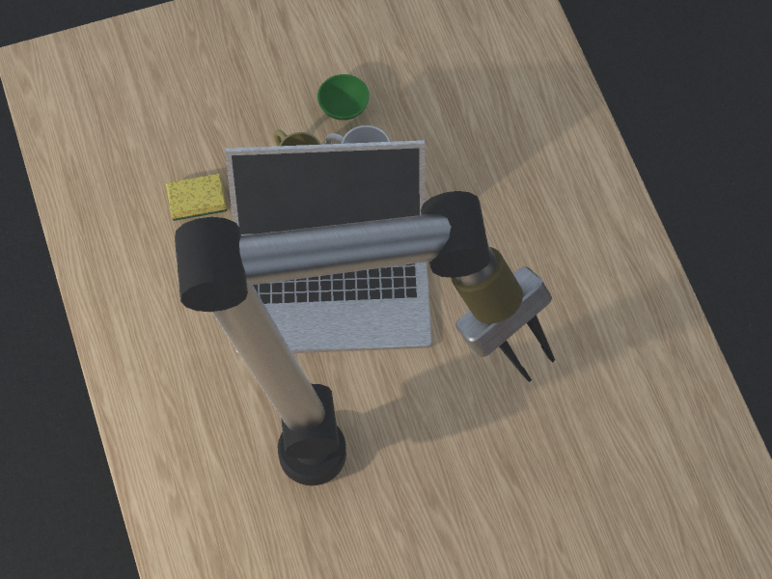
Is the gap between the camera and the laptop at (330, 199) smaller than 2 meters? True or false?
False.

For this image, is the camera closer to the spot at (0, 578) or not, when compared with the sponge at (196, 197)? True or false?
False.

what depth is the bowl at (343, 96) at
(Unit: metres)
About 2.82 meters.

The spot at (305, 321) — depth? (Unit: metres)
About 2.63 meters.

